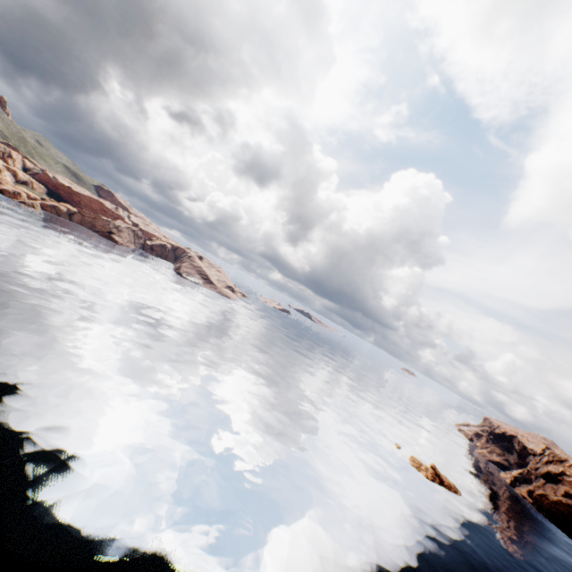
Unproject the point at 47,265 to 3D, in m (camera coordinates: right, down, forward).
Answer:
(-47.31, -3.99, 56.81)

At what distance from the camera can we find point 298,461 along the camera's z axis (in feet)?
124

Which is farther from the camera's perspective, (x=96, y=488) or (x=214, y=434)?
(x=214, y=434)

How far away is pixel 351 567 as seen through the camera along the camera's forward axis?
85.8 feet

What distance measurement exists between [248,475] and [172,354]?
25142 millimetres

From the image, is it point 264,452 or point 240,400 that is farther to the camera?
point 240,400

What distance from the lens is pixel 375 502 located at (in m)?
38.1

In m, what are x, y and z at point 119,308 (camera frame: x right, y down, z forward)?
(-32.15, 4.40, 55.16)

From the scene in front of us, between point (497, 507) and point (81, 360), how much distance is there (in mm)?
82670

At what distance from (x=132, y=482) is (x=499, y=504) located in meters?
77.6

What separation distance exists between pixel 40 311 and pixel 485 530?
7674 cm

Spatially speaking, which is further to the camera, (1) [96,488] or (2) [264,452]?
(2) [264,452]

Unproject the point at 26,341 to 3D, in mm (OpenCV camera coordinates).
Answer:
(-29163, 6274, 32125)

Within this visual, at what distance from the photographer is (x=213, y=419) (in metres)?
36.7

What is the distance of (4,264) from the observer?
47688mm

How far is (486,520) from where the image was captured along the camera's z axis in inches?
2012

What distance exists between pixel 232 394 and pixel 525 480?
297ft

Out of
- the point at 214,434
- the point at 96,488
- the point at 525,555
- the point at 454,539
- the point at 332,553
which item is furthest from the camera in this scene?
the point at 525,555

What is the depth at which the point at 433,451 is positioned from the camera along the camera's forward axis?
7438 centimetres

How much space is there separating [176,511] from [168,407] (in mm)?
13455

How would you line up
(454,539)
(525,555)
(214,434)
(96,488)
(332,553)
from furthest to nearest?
1. (525,555)
2. (454,539)
3. (214,434)
4. (332,553)
5. (96,488)

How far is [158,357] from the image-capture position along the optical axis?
147 feet

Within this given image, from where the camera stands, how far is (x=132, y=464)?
24.4 metres
